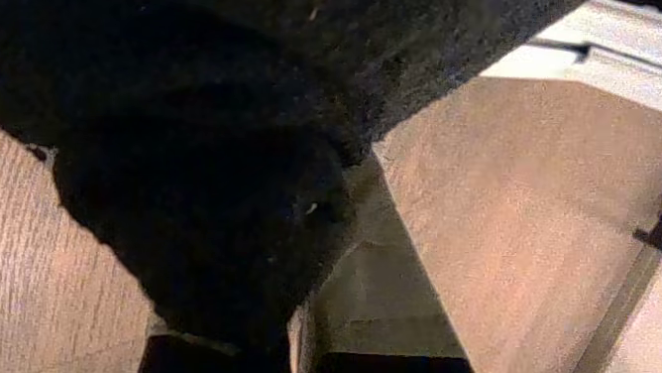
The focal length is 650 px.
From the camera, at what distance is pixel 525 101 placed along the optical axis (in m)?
0.889

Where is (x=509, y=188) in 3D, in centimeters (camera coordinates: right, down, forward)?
(25.2, 0.1, 99.3)

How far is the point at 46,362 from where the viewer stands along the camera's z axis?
384mm

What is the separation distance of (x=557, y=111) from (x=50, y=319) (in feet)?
2.759

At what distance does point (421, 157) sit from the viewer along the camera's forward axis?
0.695 m

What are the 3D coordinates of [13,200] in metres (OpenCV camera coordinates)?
(-0.165, 0.008, 0.314)

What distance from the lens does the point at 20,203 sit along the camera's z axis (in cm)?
31.8

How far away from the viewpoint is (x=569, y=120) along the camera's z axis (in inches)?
42.81

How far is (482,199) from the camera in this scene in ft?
3.009

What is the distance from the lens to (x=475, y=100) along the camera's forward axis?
75.4cm

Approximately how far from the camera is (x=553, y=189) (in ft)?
3.883

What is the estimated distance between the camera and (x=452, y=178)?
794mm

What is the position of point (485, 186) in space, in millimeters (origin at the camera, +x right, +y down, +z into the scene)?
(198, -3, 901)
